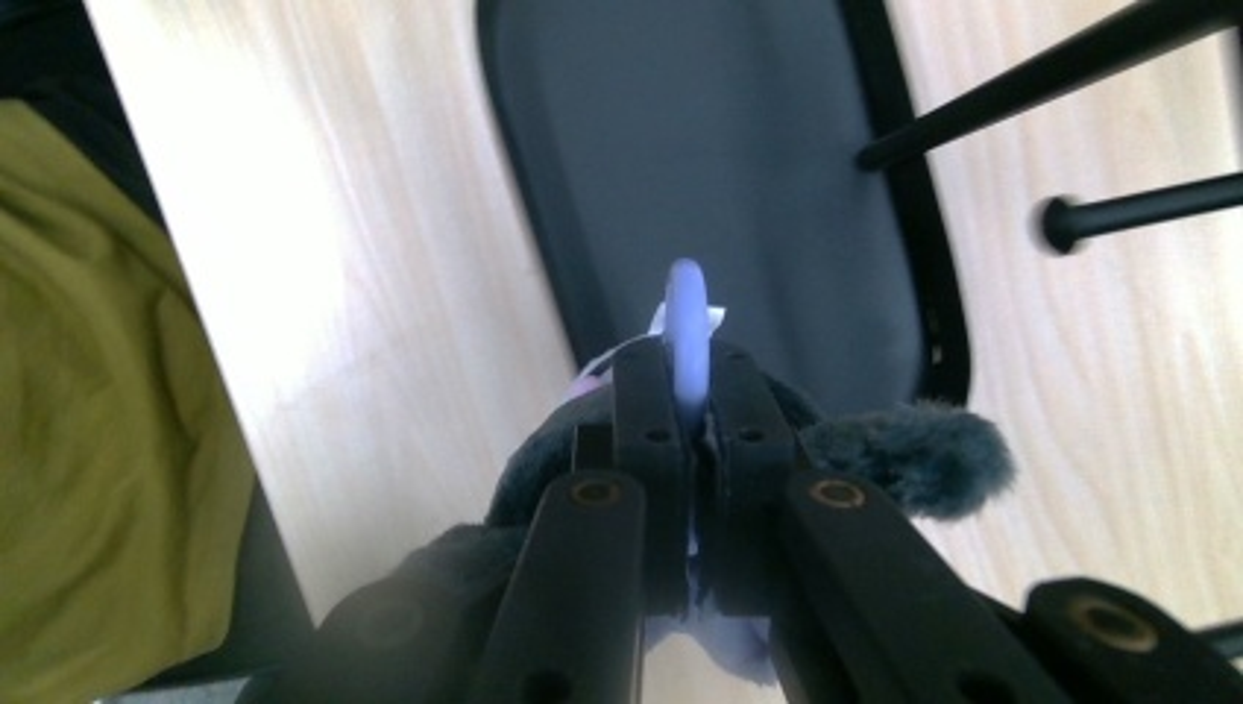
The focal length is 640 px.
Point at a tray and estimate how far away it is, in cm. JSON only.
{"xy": [734, 177], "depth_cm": 27.3}
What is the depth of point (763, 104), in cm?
26.9
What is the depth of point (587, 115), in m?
0.271
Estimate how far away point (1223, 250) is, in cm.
27.9
